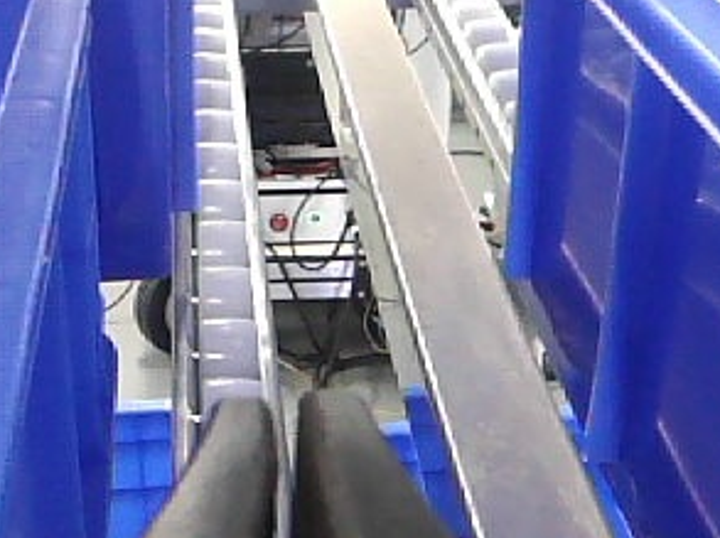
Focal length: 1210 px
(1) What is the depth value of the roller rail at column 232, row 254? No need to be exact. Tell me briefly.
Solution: 52 cm or so.
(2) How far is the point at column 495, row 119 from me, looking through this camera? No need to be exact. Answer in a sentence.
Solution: I'd say 67 cm.
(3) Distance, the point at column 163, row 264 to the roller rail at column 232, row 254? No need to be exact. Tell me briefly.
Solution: 5 cm or so.
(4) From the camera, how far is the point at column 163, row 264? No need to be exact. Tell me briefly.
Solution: Roughly 47 cm from the viewpoint.
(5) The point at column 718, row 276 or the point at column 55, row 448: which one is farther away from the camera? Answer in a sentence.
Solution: The point at column 718, row 276 lies farther out.
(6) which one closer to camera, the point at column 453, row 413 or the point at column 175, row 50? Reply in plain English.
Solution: The point at column 453, row 413, by the look of it.
